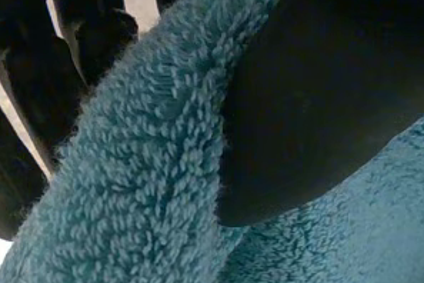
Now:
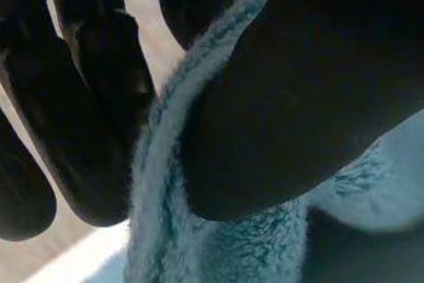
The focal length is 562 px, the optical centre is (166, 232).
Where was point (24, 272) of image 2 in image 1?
out of view
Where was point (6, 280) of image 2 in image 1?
out of view
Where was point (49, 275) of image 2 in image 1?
out of view
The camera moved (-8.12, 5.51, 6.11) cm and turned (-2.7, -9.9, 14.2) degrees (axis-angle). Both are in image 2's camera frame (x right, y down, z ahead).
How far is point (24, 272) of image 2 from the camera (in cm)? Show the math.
Match in image 1: out of view, so can't triangulate
Depth ≈ 63.2 cm
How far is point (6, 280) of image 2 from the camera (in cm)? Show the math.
Match in image 1: out of view, so can't triangulate
Depth ≈ 62.9 cm
